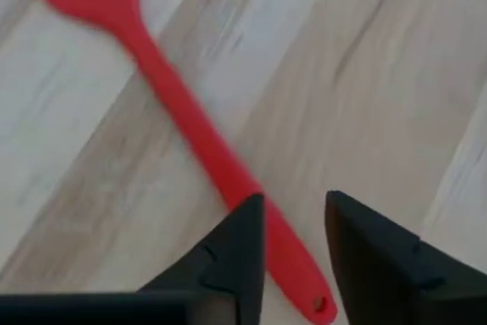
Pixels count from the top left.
gripper lateral delta to the red spatula at (x=151, y=78) (inches): left: 1.7
the red spatula at (x=151, y=78) range from camera (inches): 4.9
hand-cam up/down offset from the gripper's centerline to the red spatula at (x=151, y=78) (inches): up: 1.2
